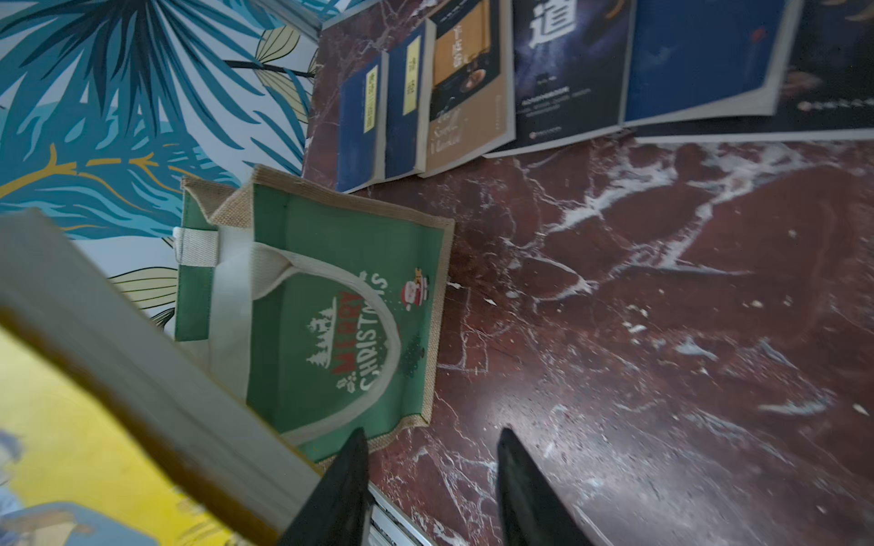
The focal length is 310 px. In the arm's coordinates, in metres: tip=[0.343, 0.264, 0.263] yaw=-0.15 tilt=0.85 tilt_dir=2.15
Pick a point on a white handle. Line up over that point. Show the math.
White handle: at (277, 264)
Going straight down, the gripper lands at: (588, 357)
Error right in the picture ≈ -0.171 m
Error up in the picture ≈ 0.070 m
Picture right, in the arm's axes = (cos(yaw), sin(yaw)) = (cos(-0.15), sin(-0.15)) = (0.989, -0.149)
Picture up, in the arm's axes = (-sin(yaw), cos(yaw)) = (0.149, 0.989)
Move = error right × picture right + error up × picture up = -0.171 × (0.989, -0.149) + 0.070 × (0.149, 0.989) = (-0.159, 0.095) m
Target = tip + move = (0.343, 0.264) + (-0.159, 0.095) = (0.184, 0.359) m
Length of the move = √((-0.159)² + 0.095²) = 0.185 m
Lined up to begin with (within 0.02 m)? 0.185 ≥ 0.02, so no
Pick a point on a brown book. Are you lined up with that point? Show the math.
Brown book: at (471, 118)
Going straight down, the gripper lands at: (588, 357)
Error right in the picture ≈ -0.103 m
Error up in the picture ≈ 0.246 m
Picture right, in the arm's axes = (cos(yaw), sin(yaw)) = (cos(-0.15), sin(-0.15)) = (0.989, -0.149)
Picture up, in the arm's axes = (-sin(yaw), cos(yaw)) = (0.149, 0.989)
Move = error right × picture right + error up × picture up = -0.103 × (0.989, -0.149) + 0.246 × (0.149, 0.989) = (-0.065, 0.259) m
Target = tip + move = (0.343, 0.264) + (-0.065, 0.259) = (0.278, 0.523) m
Length of the move = √((-0.065)² + 0.259²) = 0.267 m
Lined up (within 0.02 m)? 0.267 ≥ 0.02, so no
